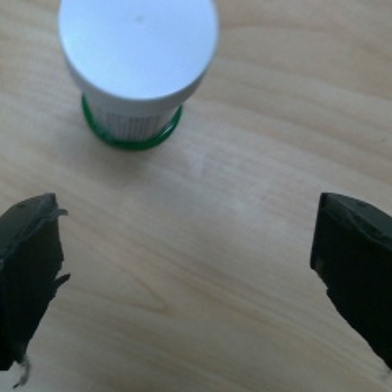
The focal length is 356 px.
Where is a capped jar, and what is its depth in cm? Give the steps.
Location: (138, 63)
Edge pixels: (72, 74), (203, 74)
Size in the image = 203 - 72 = 131 px
Physical size ≈ 3.2 cm
Depth = focal length × physical size / size in the image = 356 × 3.2 / 131 = 8.7 cm
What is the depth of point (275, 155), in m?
0.144
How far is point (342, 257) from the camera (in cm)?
8.2
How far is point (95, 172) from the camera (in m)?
0.136
